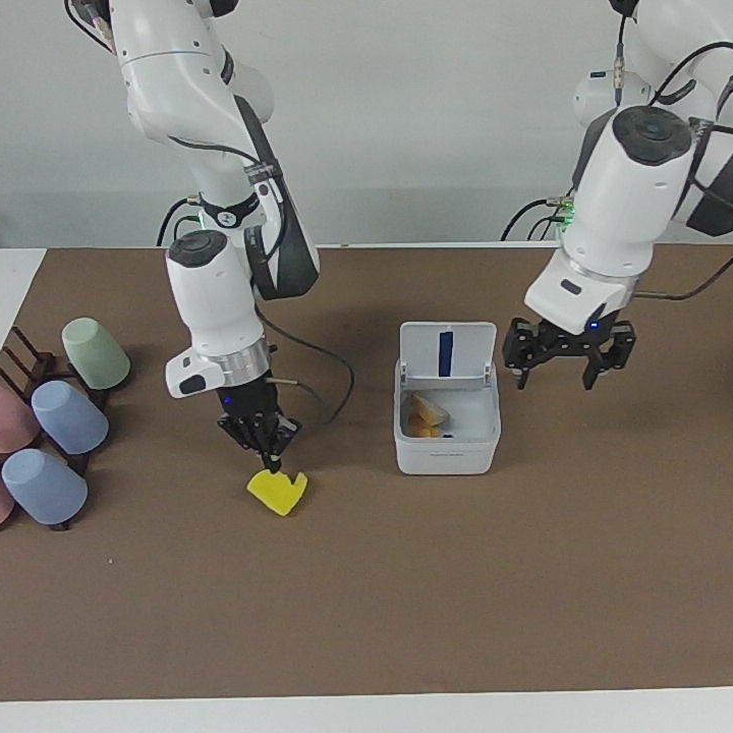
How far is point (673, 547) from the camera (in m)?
0.90
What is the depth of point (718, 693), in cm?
78.4
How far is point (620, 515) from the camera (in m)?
0.92
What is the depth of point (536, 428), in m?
1.01
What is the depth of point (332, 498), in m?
0.93
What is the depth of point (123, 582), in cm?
85.2
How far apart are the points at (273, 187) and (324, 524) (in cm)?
47.3
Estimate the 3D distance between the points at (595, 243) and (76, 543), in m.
0.81
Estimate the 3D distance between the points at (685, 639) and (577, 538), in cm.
18.5
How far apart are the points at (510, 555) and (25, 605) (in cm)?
65.5
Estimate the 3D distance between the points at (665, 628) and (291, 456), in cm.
58.3
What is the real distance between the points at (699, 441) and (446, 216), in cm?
124.2
